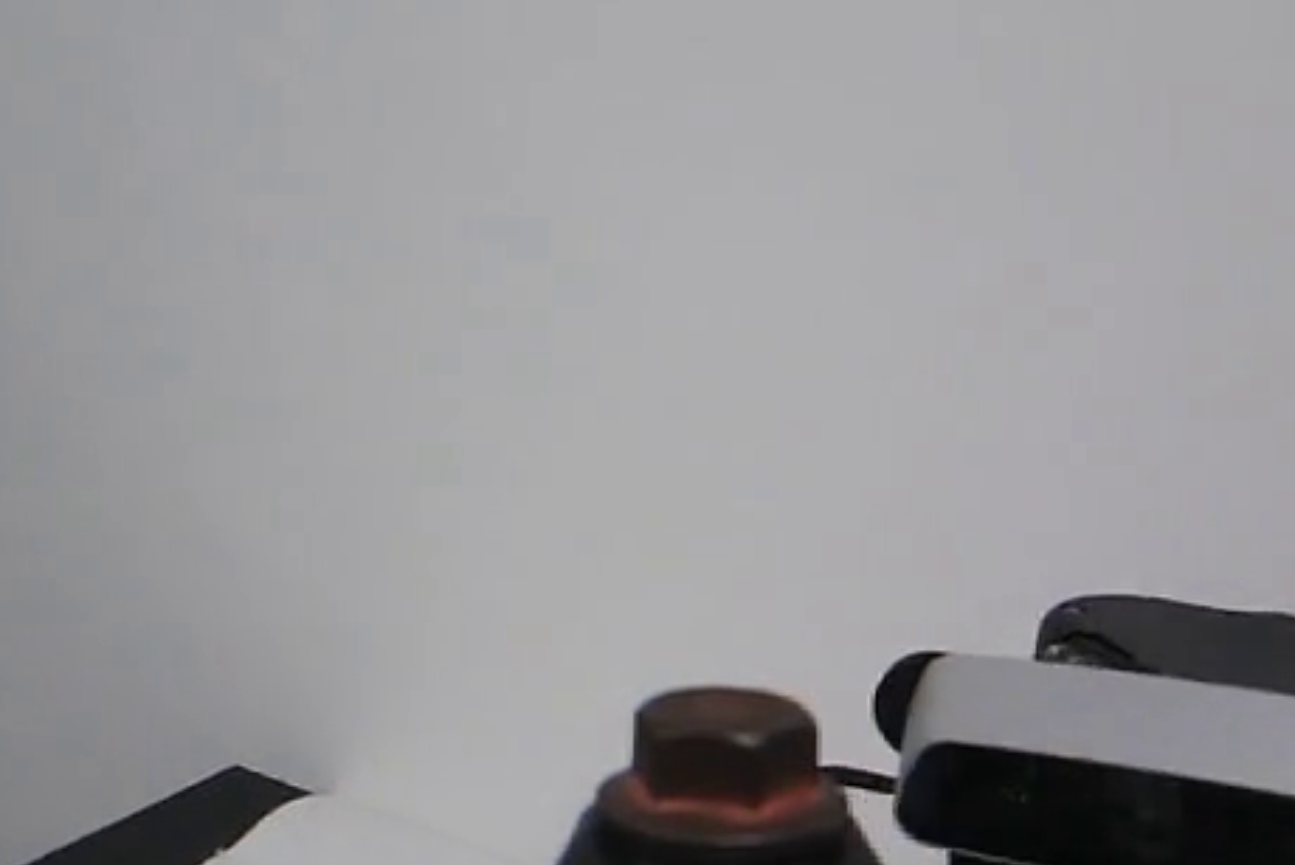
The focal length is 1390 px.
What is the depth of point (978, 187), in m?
0.627
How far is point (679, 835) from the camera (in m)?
0.100
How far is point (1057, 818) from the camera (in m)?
0.211
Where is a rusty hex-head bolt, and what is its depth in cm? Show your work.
Pixel: (716, 745)
Edges: (634, 748), (817, 748)
Span in pixels = 817 - 634 = 183 px
True span ≈ 1.4 cm
Distance = focal length * true span / span in pixels = 1390 * 1.4 / 183 = 10.6 cm
